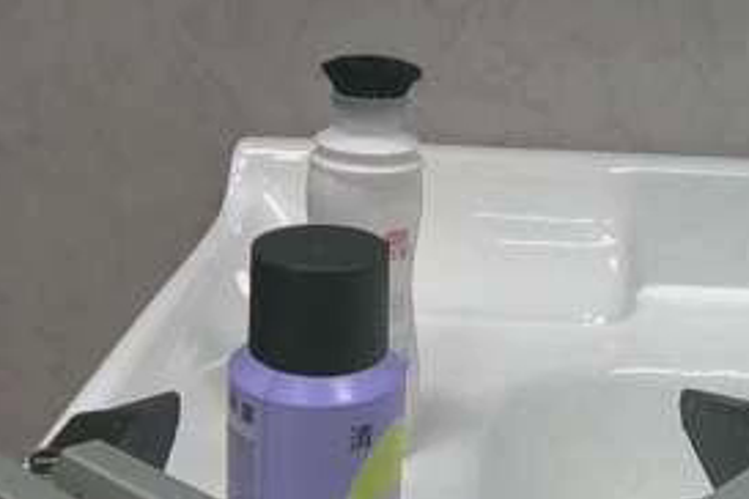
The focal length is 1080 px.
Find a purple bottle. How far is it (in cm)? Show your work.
Location: (314, 382)
Edge pixels: (229, 366), (404, 366)
Size in the image = 404 - 229 = 175 px
Physical size: about 4.2 cm
Distance from the camera = focal length * physical size / size in the image = 1080 * 4.2 / 175 = 25.9 cm
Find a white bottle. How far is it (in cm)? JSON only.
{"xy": [363, 171], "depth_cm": 36.0}
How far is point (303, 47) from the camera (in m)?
0.60
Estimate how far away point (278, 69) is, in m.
0.60
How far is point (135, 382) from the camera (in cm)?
36.9
